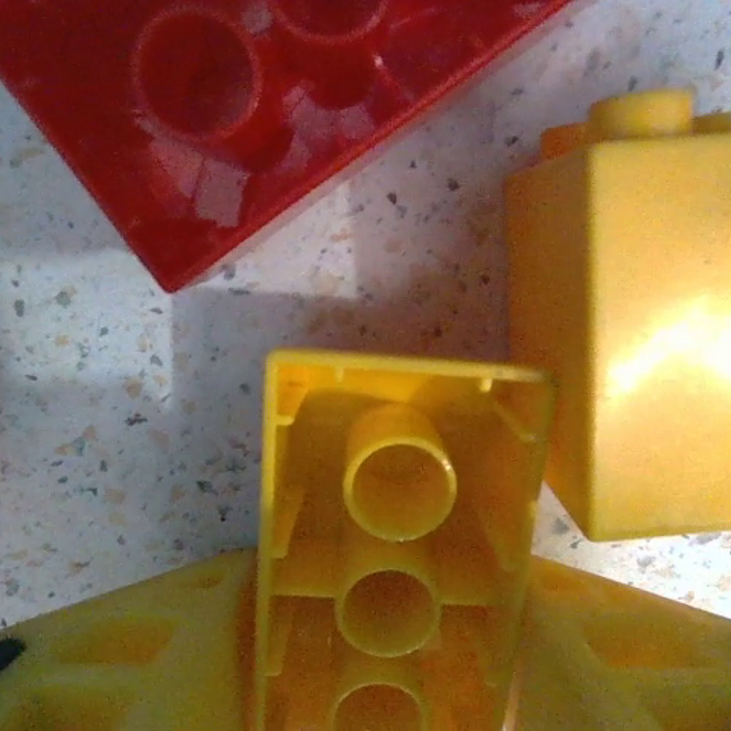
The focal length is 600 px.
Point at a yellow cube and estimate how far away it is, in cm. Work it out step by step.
Pixel: (692, 335)
Opposite edges: (679, 91), (696, 531)
Span in the image = sqrt((696 - 679)**2 + (531 - 91)**2) = 440 px
Physical span ~ 4.2 cm
Depth = focal length * physical span / span in the image = 600 * 4.2 / 440 = 5.7 cm
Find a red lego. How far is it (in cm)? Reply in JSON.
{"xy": [250, 107], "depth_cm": 5.8}
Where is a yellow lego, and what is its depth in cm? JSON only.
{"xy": [402, 457], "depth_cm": 7.8}
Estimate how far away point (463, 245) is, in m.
0.083
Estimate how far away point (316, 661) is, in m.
0.082
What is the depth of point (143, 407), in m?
0.087
